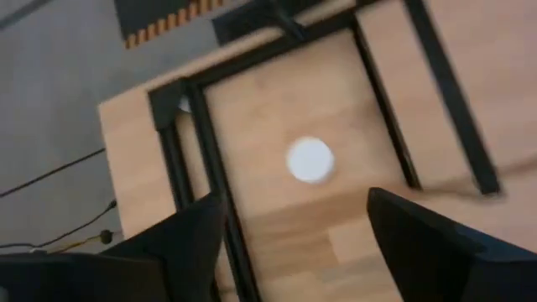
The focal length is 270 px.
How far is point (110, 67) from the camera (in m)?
1.46
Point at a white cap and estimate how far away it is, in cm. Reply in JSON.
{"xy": [310, 156], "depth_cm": 32.7}
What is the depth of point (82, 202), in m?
1.41
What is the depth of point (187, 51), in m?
1.34
